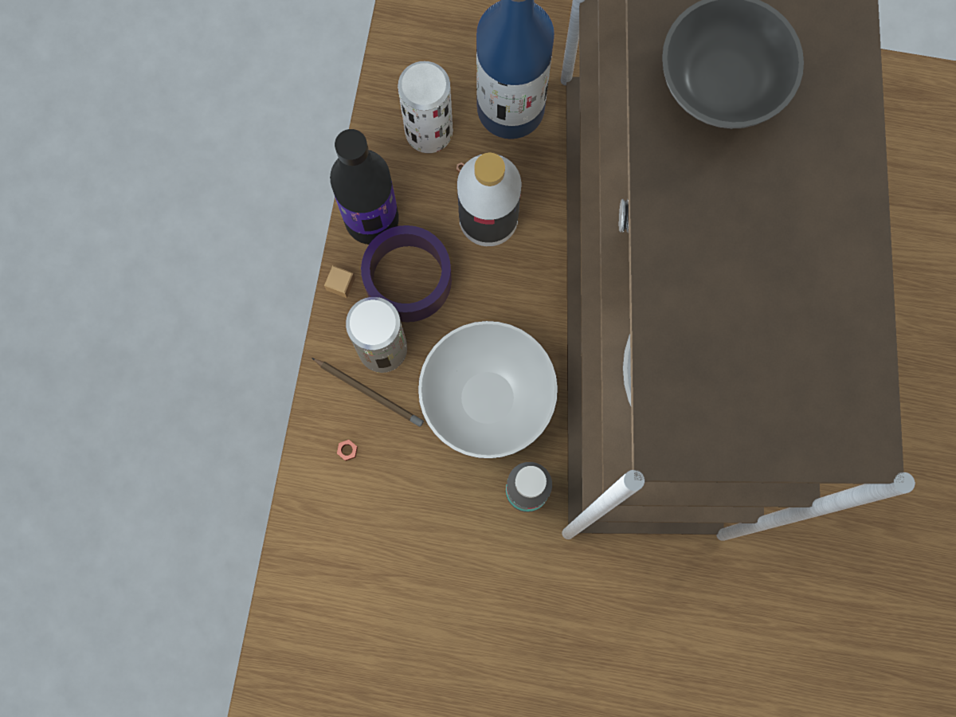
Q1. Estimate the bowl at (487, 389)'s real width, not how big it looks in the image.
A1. 14 cm

